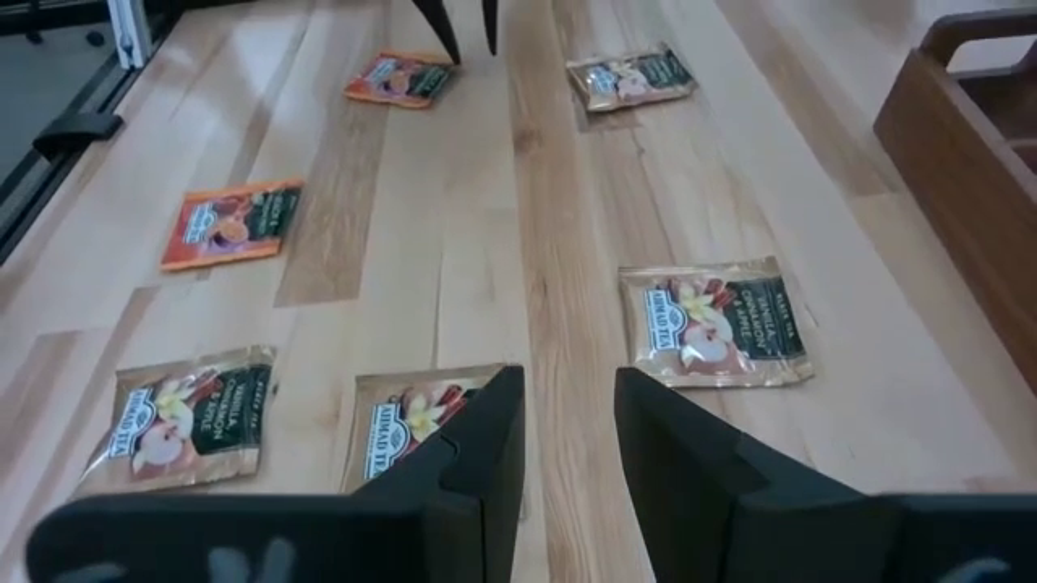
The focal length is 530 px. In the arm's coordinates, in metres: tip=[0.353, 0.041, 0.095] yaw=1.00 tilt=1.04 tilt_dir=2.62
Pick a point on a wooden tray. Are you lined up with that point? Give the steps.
Wooden tray: at (956, 123)
Going straight down, the gripper lands at: (573, 529)
Offset right in the image ≈ 0.190 m
Offset up in the image ≈ 0.163 m
Image right, in the arm's axes = (cos(yaw), sin(yaw)) = (cos(1.00), sin(1.00)) = (0.540, 0.841)
Image up, in the arm's axes = (-sin(yaw), cos(yaw)) = (-0.841, 0.540)
Move = offset right × image right + offset up × image up = 0.190 × (0.540, 0.841) + 0.163 × (-0.841, 0.540) = (-0.034, 0.248) m
Goal = tip + move = (0.353, 0.041) + (-0.034, 0.248) = (0.319, 0.289) m
Length of the move = √((-0.034)² + 0.248²) = 0.250 m
Lined up (within 0.02 m)? 0.250 ≥ 0.02, so no
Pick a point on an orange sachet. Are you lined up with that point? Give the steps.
Orange sachet: at (232, 219)
Going straight down, the gripper lands at: (573, 529)
Offset right in the image ≈ -0.195 m
Offset up in the image ≈ 0.179 m
Image right, in the arm's axes = (cos(yaw), sin(yaw)) = (cos(1.00), sin(1.00)) = (0.540, 0.841)
Image up, in the arm's axes = (-sin(yaw), cos(yaw)) = (-0.841, 0.540)
Move = offset right × image right + offset up × image up = -0.195 × (0.540, 0.841) + 0.179 × (-0.841, 0.540) = (-0.256, -0.067) m
Goal = tip + move = (0.353, 0.041) + (-0.256, -0.067) = (0.097, -0.026) m
Length of the move = √((-0.256)² + (-0.067)²) = 0.265 m
Lined up (within 0.02 m)? 0.265 ≥ 0.02, so no
